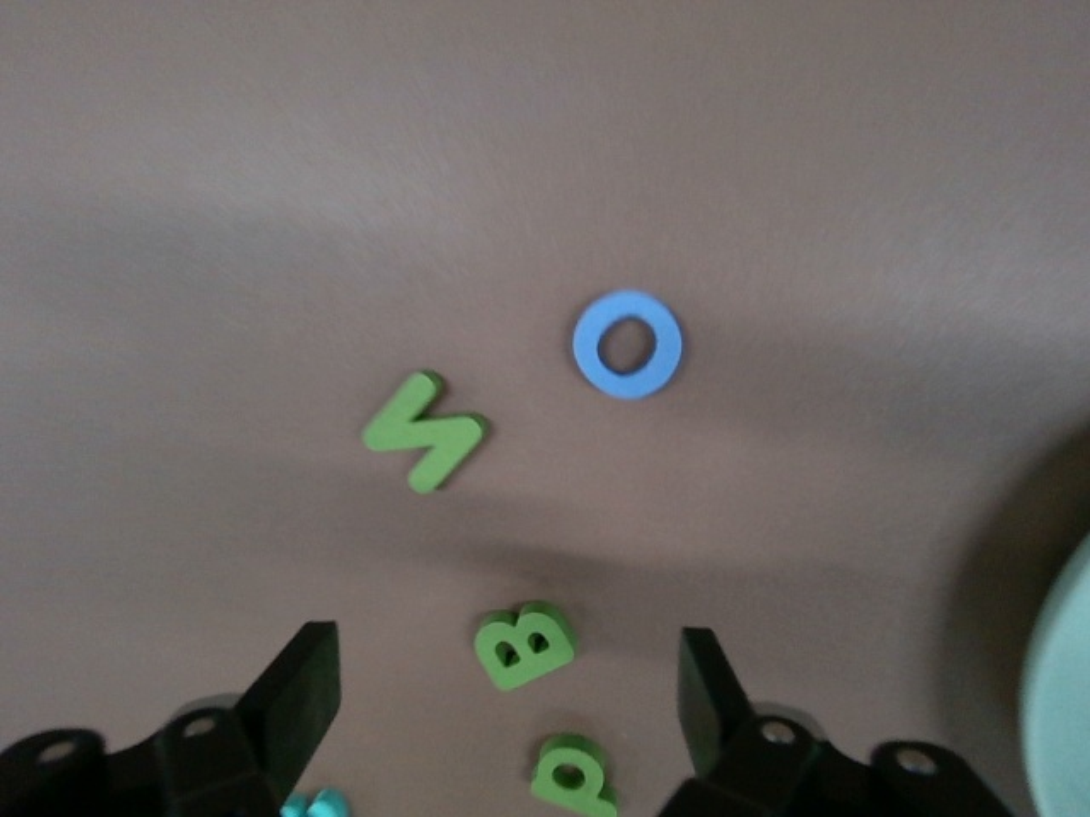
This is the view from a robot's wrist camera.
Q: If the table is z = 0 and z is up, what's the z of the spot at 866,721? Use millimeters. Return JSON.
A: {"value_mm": 0}
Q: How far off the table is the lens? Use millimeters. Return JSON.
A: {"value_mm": 212}
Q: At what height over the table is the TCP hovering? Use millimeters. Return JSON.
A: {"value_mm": 64}
